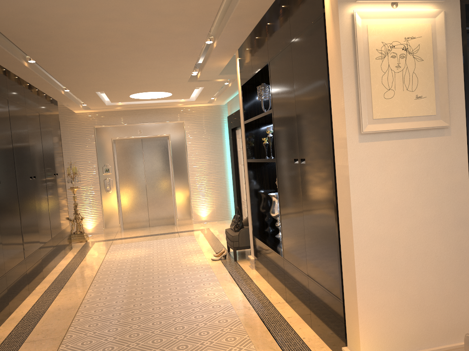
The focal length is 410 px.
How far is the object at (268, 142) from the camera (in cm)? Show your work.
Endpoints: (267, 126), (267, 158)
Real size ≈ 37.0 cm
Size in pixels = 158 − 126 = 32 px
Distance = focal length × real size / size in pixels = 410 × 37.0 / 32 = 474.1 cm
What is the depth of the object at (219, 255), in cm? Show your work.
Endpoints: (211, 259), (227, 251)
Real size ≈ 25.5 cm
Size in pixels = √((227 − 211)² + (259 − 251)²) = 18 px
Distance = focal length × real size / size in pixels = 410 × 25.5 / 18 = 580.8 cm
